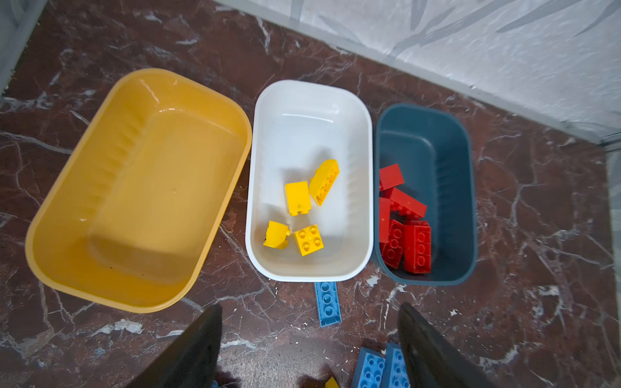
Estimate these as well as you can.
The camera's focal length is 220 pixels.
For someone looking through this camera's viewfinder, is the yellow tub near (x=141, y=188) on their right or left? left
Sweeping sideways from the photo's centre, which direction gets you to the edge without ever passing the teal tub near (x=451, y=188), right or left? left
